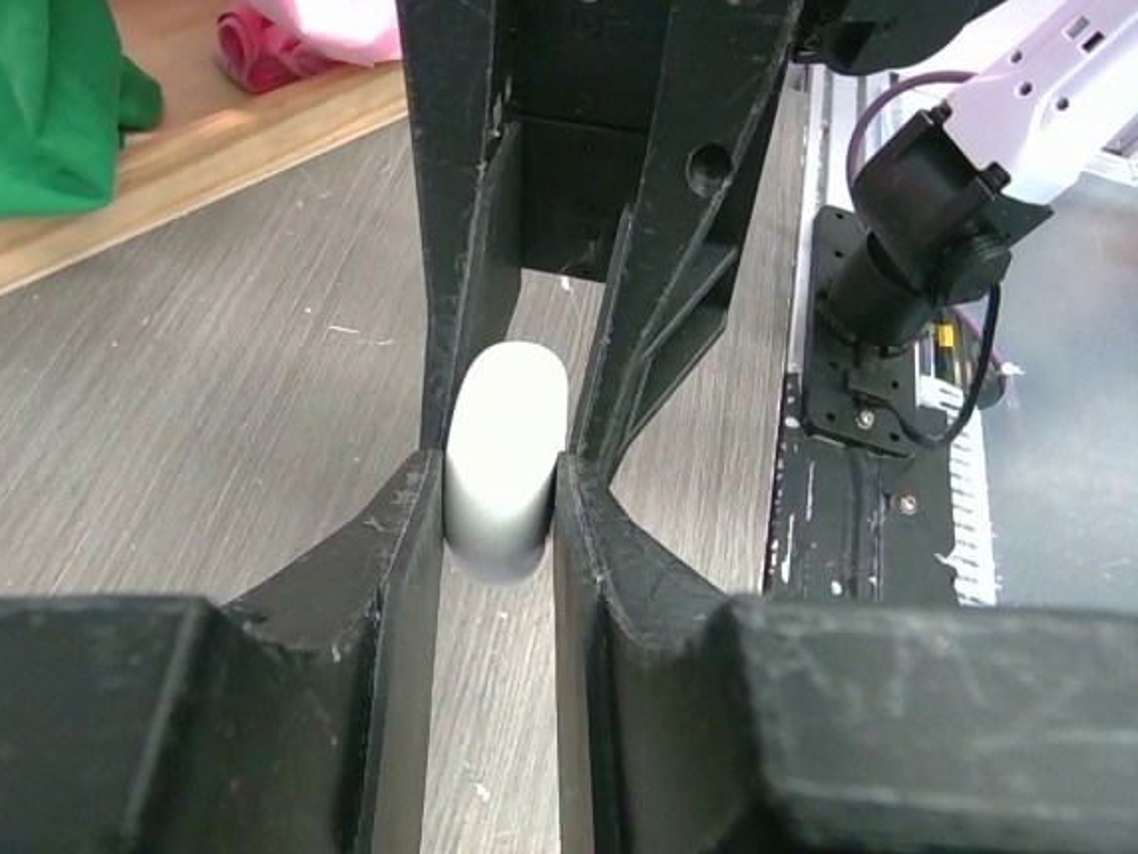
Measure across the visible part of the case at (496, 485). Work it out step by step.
Actual size ≈ 4.6 cm
Edges: (478, 578), (526, 342)
Apparent size = √((526 − 478)² + (578 − 342)²) = 241 px
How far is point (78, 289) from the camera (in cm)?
44.8
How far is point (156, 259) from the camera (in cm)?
46.7
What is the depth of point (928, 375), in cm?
50.6
